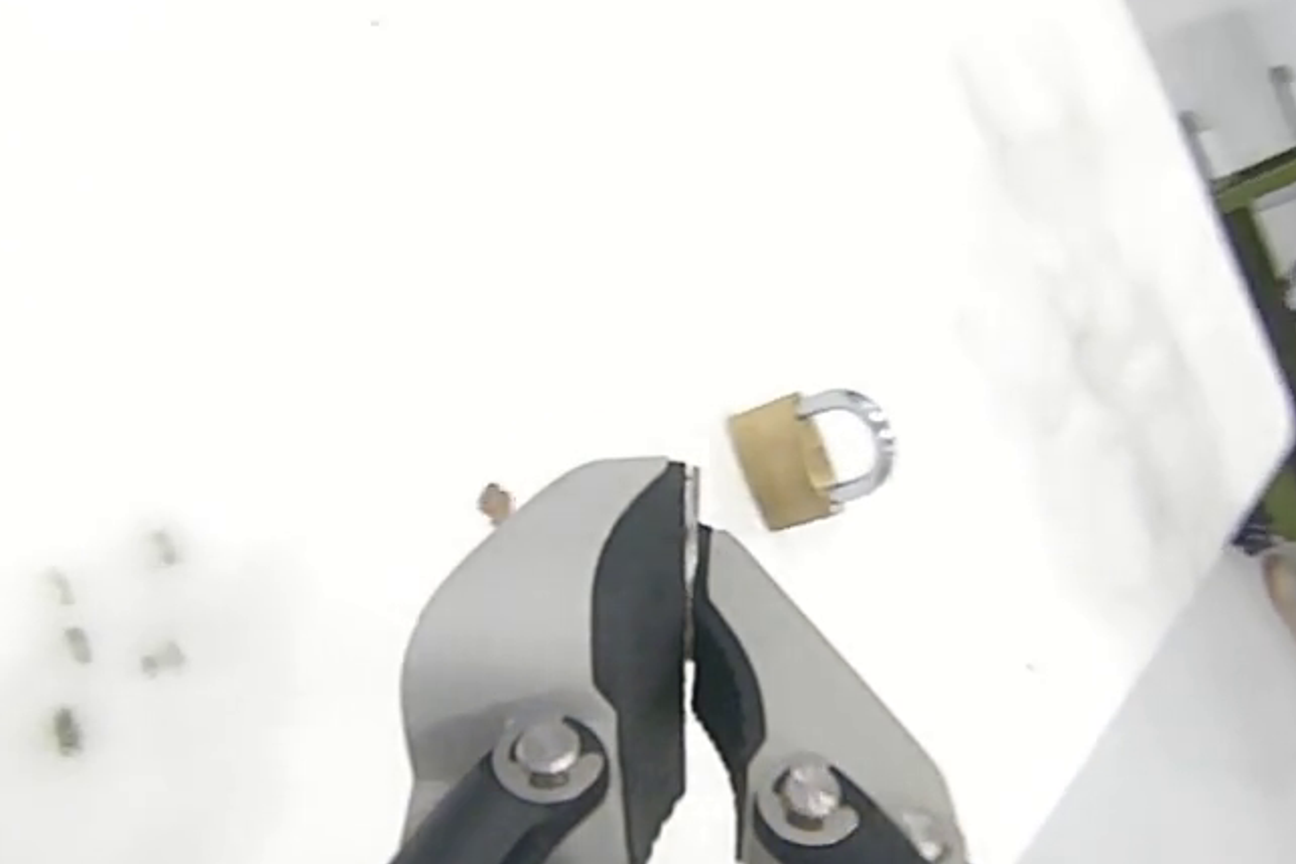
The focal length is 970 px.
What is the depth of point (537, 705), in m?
0.096
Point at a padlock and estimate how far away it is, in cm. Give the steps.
Pixel: (803, 458)
Edges: (795, 393), (839, 514)
Size in pixels = √((839 - 795)² + (514 - 393)²) = 129 px
Actual size ≈ 4.4 cm
Depth = focal length × actual size / size in pixels = 970 × 4.4 / 129 = 33.1 cm
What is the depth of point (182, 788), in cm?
22.1
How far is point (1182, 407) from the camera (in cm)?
56.5
